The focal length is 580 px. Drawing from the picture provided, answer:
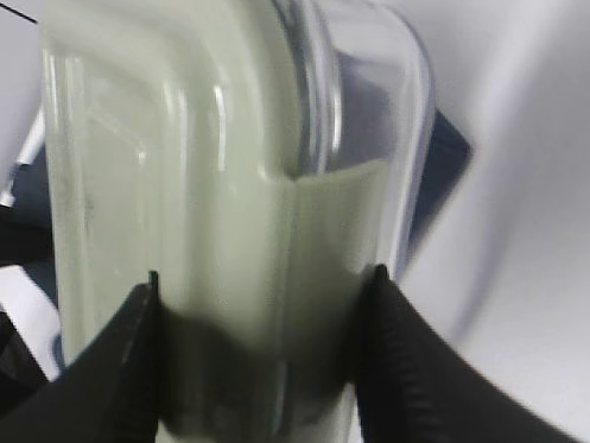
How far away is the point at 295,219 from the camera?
0.278ft

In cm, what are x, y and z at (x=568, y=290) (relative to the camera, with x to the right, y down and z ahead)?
(14.1, 3.5, 31.4)

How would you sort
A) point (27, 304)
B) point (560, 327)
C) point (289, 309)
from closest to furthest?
point (289, 309) → point (560, 327) → point (27, 304)

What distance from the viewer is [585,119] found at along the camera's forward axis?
32.0 centimetres

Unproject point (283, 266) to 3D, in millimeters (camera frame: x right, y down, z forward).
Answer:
(-2, 7, 88)

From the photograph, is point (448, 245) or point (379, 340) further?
point (448, 245)

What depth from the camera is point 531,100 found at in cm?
34.0

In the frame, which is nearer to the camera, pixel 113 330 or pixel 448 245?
pixel 113 330

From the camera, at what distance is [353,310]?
10.5cm

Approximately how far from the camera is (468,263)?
1.140 ft

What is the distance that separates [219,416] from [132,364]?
0.082 ft

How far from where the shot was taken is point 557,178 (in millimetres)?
325

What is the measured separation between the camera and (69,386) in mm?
78

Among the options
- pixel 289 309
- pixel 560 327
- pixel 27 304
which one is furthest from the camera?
pixel 27 304

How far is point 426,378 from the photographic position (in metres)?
0.082

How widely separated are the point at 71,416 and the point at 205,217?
0.112 ft

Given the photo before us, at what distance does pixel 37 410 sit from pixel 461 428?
0.169 ft

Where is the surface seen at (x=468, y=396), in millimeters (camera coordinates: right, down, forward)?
(22, 22, 78)

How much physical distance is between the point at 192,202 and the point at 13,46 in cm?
73.2

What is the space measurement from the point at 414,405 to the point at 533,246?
0.274 meters

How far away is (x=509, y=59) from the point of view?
0.350 metres
